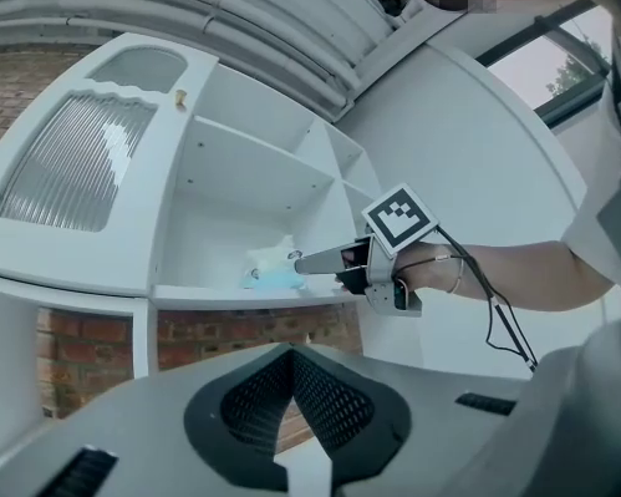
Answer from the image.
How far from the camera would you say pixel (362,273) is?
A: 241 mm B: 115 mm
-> A
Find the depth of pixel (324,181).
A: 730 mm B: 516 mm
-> B
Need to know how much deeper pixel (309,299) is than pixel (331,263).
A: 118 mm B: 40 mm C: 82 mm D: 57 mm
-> C
